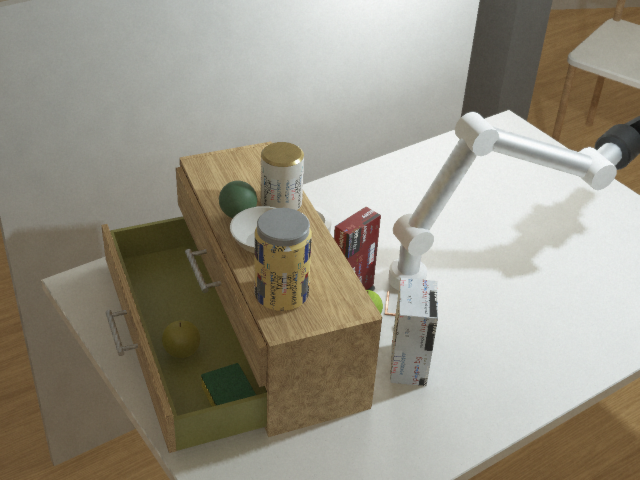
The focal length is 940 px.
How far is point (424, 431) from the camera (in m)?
1.560
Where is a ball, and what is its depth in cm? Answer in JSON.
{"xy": [237, 198], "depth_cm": 159.5}
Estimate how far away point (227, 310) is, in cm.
158.4
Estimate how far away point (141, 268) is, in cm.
182.8
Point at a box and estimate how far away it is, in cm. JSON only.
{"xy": [360, 243], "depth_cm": 172.0}
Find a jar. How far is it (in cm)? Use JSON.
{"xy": [282, 259], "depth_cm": 139.1}
